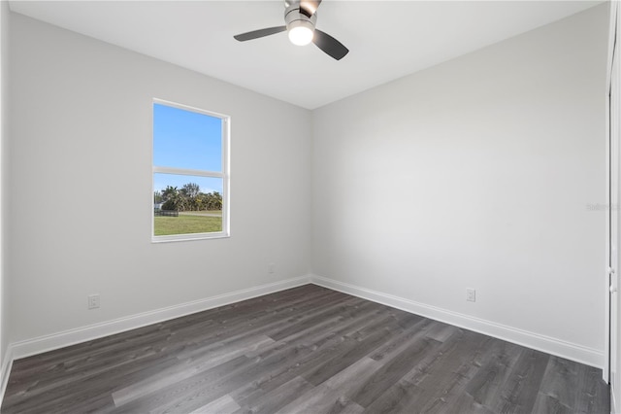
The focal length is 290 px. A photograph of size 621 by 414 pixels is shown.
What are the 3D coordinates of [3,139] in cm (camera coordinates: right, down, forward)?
(-214, -47, 200)

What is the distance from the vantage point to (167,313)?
10.2 ft

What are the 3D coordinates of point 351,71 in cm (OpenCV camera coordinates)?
(48, -157, 333)

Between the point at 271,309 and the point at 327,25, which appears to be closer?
the point at 327,25

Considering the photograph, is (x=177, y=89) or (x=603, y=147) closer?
(x=603, y=147)

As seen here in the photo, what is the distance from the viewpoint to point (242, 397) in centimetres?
188

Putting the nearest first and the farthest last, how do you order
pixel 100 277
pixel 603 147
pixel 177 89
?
pixel 603 147
pixel 100 277
pixel 177 89

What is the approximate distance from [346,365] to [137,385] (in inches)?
59.7

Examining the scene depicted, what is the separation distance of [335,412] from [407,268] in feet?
6.63

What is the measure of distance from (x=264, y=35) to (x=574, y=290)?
323 cm

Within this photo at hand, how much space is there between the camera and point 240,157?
3.77 metres

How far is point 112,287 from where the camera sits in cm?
278

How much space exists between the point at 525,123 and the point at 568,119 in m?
0.29

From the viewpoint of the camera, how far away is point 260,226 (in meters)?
4.01

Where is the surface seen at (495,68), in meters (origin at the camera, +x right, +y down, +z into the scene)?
(1.78, -1.33, 2.76)

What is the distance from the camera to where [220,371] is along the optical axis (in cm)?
217

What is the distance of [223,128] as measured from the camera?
12.2ft

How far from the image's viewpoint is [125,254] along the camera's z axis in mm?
2865

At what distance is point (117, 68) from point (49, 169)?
1140mm

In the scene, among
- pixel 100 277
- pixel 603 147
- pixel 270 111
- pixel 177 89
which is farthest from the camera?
pixel 270 111

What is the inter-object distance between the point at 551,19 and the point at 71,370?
475 cm

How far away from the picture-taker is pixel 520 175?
8.54ft

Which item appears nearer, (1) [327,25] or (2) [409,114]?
(1) [327,25]
